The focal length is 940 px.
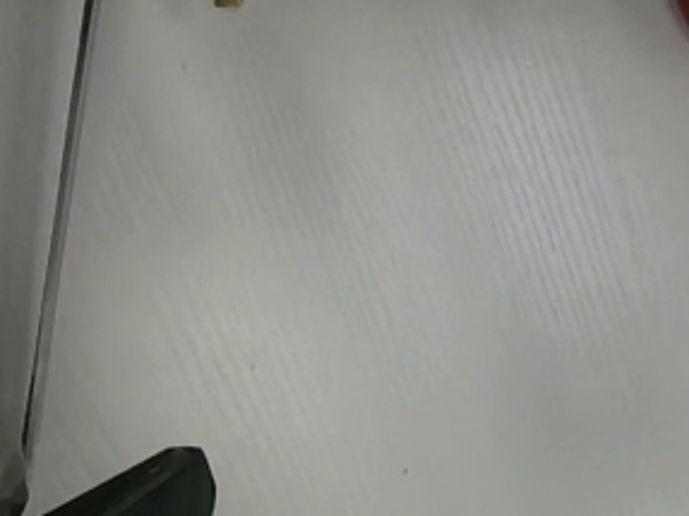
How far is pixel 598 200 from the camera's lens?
0.39m

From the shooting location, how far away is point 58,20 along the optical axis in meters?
0.33

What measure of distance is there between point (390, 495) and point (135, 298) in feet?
0.43

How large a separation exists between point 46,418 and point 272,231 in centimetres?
10.5

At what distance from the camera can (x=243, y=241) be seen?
35.5 cm

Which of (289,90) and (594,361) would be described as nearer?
(289,90)

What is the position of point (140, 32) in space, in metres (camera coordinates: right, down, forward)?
(-0.067, -0.075, 0.335)

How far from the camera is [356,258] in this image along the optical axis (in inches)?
14.42

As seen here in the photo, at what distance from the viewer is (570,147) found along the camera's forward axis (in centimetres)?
38.0

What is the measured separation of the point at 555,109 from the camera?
1.231 ft

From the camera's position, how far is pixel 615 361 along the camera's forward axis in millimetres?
403

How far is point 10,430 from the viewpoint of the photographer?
1.134 ft

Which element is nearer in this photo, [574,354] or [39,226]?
[39,226]

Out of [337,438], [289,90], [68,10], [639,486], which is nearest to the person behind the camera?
[68,10]

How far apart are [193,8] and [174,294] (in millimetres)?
100

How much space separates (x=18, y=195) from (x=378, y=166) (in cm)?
12.6

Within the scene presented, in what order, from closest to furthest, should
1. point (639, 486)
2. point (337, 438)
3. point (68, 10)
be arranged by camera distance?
point (68, 10), point (337, 438), point (639, 486)

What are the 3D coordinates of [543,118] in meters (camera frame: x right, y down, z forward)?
(0.080, -0.055, 0.375)

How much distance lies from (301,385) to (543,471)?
0.12 m

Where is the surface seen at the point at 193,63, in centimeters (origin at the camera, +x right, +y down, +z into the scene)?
(-5.1, -6.6, 34.1)

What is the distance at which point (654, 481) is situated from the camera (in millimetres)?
418

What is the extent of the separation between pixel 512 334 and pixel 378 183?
86 millimetres

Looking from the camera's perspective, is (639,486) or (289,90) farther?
(639,486)
